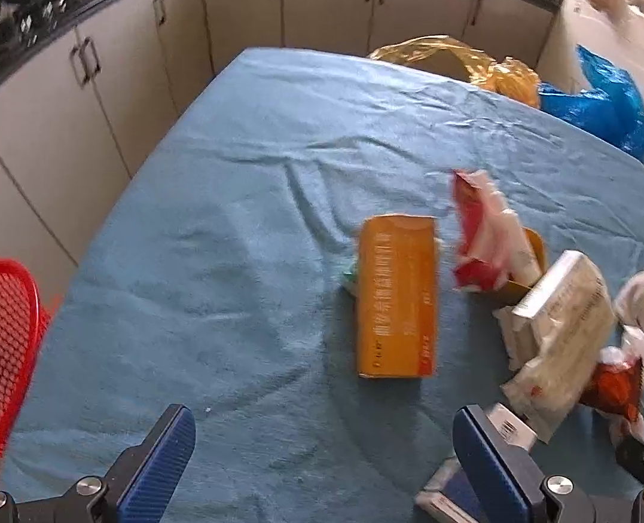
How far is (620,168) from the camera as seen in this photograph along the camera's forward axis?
0.430 meters

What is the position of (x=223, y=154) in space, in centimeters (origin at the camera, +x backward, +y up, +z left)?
(-35.4, 11.0, 9.9)

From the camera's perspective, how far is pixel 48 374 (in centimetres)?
21.5

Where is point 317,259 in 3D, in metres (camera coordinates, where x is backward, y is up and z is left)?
(-0.287, 0.001, 0.003)

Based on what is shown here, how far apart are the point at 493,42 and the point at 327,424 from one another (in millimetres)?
1555

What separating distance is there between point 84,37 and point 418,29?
3.888 feet

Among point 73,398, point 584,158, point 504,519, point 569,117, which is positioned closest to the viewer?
point 504,519

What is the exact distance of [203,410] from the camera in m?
0.216

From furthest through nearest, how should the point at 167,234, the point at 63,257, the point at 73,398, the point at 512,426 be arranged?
the point at 63,257 → the point at 167,234 → the point at 73,398 → the point at 512,426

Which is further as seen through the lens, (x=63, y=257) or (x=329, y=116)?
(x=63, y=257)

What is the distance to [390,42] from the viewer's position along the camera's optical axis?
1.317 meters

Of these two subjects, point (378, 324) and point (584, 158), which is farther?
point (584, 158)

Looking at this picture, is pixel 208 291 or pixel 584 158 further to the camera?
pixel 584 158

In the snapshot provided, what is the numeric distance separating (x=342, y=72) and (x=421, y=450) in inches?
18.54

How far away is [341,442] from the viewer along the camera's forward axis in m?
0.210

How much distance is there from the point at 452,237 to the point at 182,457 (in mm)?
280

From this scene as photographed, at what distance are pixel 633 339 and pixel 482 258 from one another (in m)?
0.160

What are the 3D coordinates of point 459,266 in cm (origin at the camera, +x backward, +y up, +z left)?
(-20.4, -0.1, -8.0)

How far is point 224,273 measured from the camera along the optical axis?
0.902ft

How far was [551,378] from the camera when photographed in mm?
200

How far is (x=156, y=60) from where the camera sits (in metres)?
1.124

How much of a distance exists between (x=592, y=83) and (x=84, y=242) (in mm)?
1521

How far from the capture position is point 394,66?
19.44 inches
